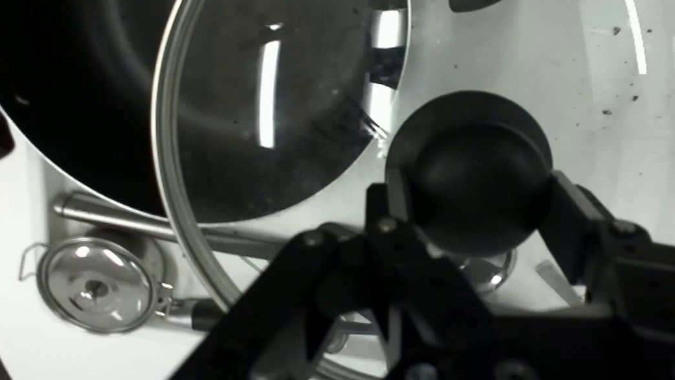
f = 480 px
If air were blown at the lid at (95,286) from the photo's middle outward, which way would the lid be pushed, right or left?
left
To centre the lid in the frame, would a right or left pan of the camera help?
left
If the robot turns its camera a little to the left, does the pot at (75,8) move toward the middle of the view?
yes
